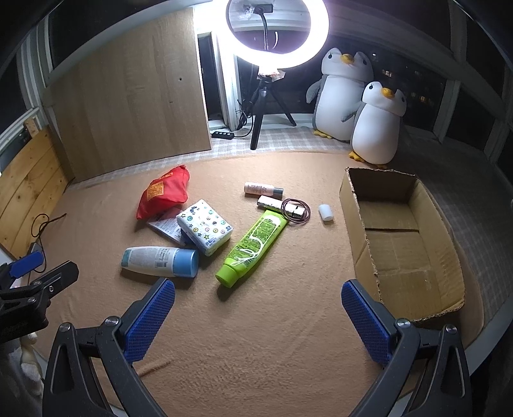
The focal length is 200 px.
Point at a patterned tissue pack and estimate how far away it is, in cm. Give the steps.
Location: (205, 229)
Opposite edges: (190, 239), (218, 213)
Span in the image = √((218 − 190)² + (239 − 213)²) = 38 px
Actual span ≈ 5.7 cm
Distance from the camera = focal length × actual span ÷ span in the image = 200 × 5.7 ÷ 38 = 30.0 cm
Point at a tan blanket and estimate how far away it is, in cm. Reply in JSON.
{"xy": [256, 337], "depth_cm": 21.7}
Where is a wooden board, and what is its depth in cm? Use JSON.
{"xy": [128, 106], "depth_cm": 38.0}
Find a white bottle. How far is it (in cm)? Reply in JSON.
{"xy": [159, 261], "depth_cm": 26.1}
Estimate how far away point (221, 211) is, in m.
0.351
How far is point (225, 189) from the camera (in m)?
0.386
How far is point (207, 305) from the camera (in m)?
0.246
